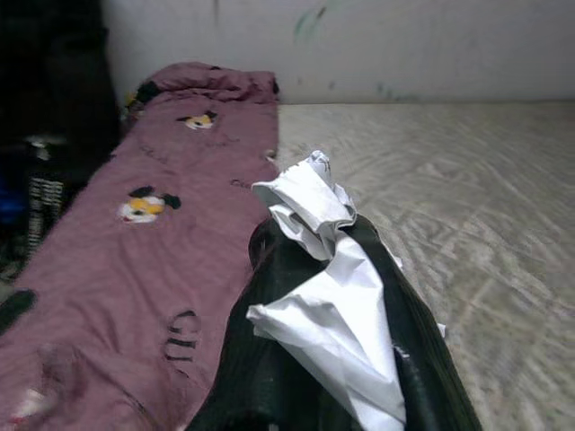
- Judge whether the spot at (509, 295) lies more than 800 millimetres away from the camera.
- No
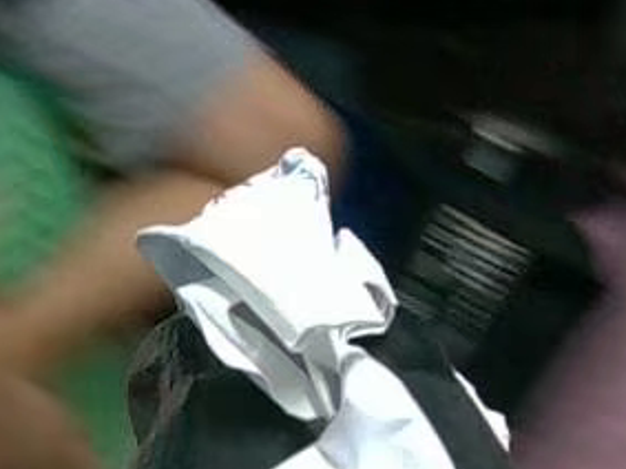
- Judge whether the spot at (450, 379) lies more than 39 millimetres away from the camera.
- Yes
